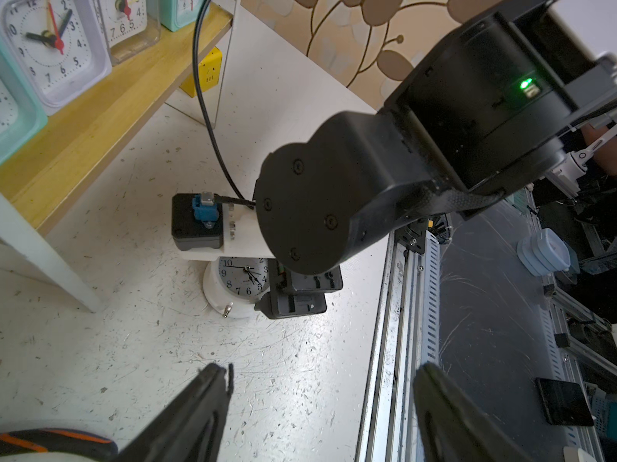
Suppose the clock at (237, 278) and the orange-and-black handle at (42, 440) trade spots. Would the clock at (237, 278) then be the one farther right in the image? no
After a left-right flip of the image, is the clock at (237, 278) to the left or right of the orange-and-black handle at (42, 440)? left
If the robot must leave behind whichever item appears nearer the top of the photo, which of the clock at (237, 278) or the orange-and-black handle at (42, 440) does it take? the orange-and-black handle
